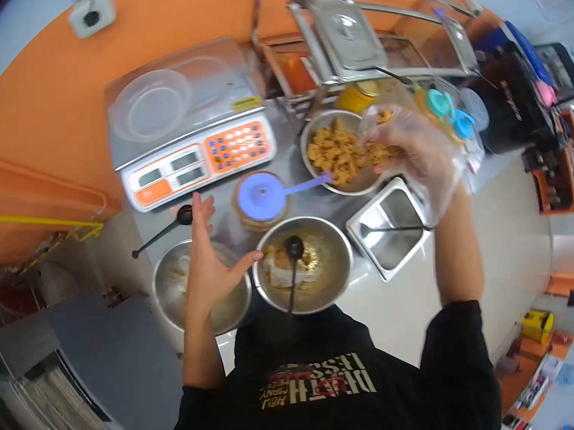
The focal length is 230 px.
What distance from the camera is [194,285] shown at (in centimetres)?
29.9

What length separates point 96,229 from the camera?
92.2cm

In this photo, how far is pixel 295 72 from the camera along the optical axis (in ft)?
1.685

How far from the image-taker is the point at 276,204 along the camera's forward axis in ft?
0.967

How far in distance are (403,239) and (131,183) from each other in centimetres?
63.8

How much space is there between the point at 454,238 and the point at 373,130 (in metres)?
0.182

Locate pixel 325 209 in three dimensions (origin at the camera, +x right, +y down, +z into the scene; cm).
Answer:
(9.7, -1.4, 58.0)

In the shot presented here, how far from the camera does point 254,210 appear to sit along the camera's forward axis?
0.288 meters

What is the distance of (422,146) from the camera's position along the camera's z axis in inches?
8.75

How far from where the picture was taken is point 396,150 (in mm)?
277

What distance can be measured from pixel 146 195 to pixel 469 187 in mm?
996

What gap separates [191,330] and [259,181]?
24.0 centimetres

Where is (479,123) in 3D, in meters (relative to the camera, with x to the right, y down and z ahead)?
(0.605, -0.295, 0.506)

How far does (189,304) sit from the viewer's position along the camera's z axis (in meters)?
0.299

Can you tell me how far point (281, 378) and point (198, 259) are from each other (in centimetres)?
19.2

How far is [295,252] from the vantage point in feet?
1.618

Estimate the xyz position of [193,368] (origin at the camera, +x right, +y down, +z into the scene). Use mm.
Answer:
(-153, 246, 293)
